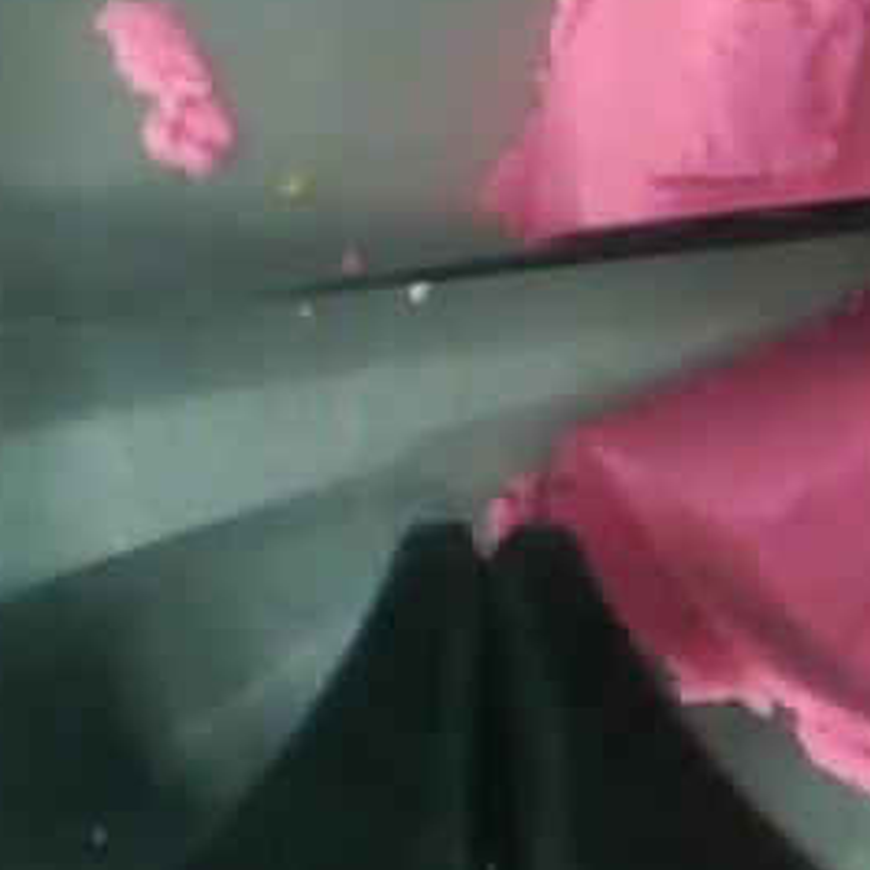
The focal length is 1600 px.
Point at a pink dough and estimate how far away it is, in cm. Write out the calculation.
Position in the image: (158, 53)
Edges: (137, 2), (206, 174)
Apparent size = sqrt((206 - 137)^2 + (174 - 2)^2) = 185 px
Real size ≈ 1.5 cm
Depth = focal length * real size / apparent size = 1600 * 1.5 / 185 = 13.0 cm
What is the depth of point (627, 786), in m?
0.081
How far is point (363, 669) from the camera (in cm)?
9.3
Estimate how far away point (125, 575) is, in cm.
12.5
